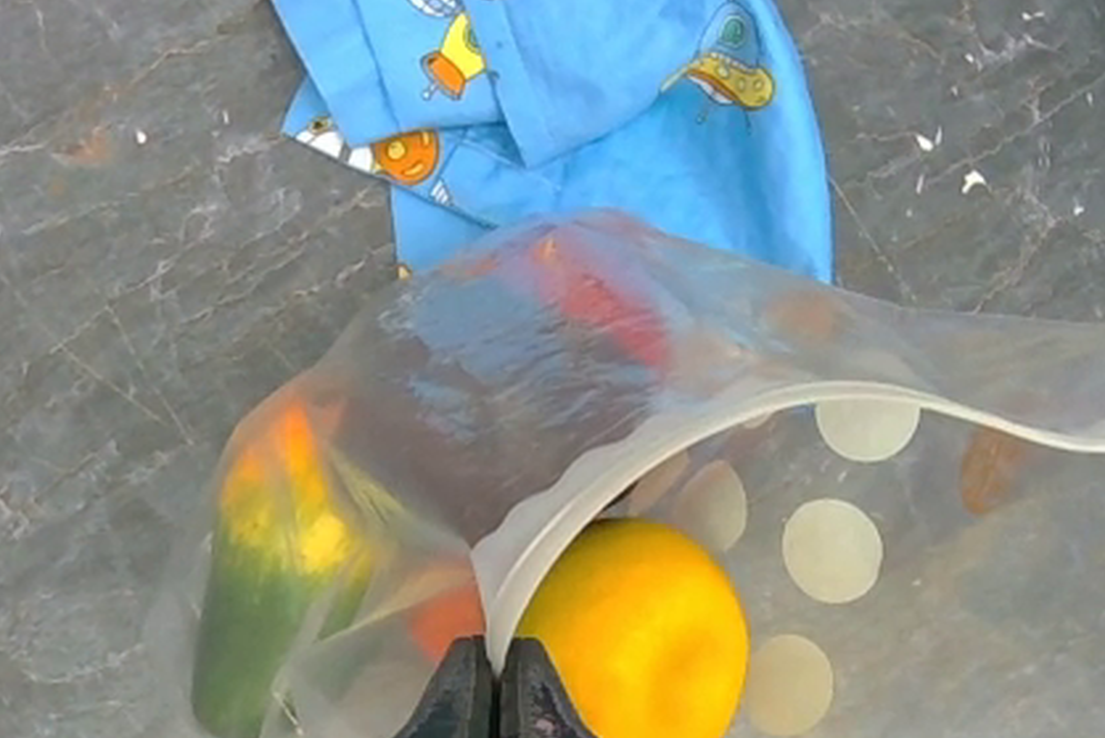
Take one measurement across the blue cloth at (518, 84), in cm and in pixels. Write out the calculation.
Actual size ≈ 18.0 cm
Opposite edges: (305, 84), (804, 84)
Apparent size = 804 − 305 = 499 px
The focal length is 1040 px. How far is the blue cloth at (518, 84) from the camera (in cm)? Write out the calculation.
Depth = focal length × actual size ÷ apparent size = 1040 × 18.0 ÷ 499 = 37.5 cm
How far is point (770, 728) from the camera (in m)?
0.267
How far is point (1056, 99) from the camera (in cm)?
42.2
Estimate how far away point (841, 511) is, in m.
0.261
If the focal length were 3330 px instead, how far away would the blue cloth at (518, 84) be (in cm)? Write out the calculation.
Depth = focal length × actual size ÷ apparent size = 3330 × 18.0 ÷ 499 = 120.1 cm
